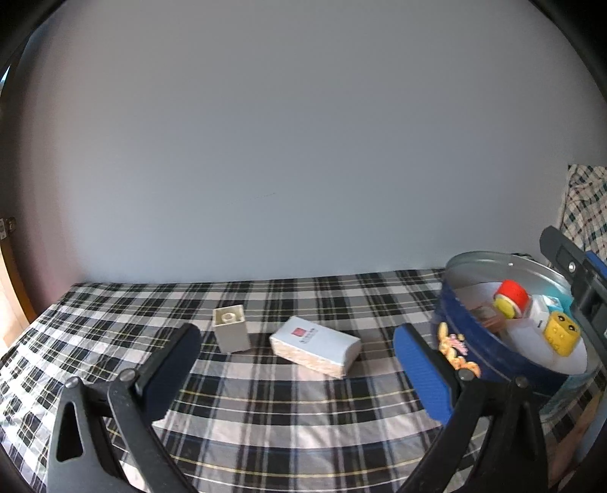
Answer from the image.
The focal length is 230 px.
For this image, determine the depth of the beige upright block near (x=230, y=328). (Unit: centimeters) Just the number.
21.2
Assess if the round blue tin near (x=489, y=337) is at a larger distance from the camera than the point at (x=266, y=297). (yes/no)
no
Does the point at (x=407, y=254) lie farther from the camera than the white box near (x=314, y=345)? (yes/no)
yes
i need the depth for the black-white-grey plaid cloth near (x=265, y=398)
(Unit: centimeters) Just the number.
17.4
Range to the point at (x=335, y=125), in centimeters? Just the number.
29.2
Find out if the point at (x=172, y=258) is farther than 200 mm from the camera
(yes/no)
yes
